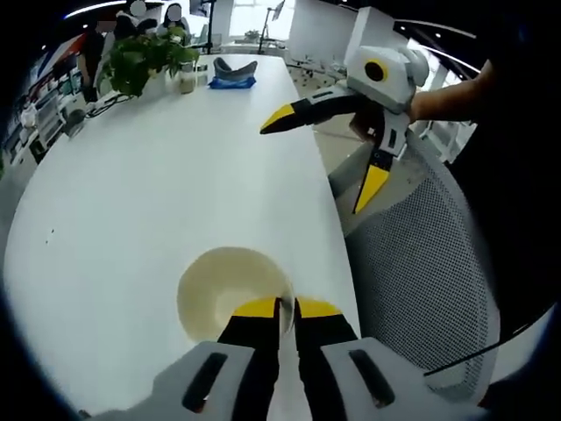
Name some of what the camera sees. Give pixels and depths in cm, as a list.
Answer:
- top cup [230,289]: 11.2 cm

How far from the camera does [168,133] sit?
34.9cm

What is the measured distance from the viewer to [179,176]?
0.280 m

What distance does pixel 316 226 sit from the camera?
0.890 feet

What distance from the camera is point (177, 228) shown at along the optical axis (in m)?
0.227

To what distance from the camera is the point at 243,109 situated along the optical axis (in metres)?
0.459

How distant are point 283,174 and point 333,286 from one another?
20.4 cm

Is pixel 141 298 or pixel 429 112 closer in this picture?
pixel 141 298

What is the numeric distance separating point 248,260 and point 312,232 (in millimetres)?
163

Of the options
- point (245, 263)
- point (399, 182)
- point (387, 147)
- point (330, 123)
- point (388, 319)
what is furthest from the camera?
point (330, 123)

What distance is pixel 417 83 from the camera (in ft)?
0.419

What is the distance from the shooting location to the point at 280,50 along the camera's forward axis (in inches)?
86.87

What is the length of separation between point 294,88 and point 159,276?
0.784 metres

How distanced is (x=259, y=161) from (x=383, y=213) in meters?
0.234

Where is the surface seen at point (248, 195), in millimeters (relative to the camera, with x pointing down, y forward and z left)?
(-23, 283, 56)

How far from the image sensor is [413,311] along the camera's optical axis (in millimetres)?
175

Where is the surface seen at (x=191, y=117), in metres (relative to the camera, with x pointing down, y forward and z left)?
(-0.243, 0.401, 0.246)

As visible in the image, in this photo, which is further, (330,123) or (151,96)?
(330,123)
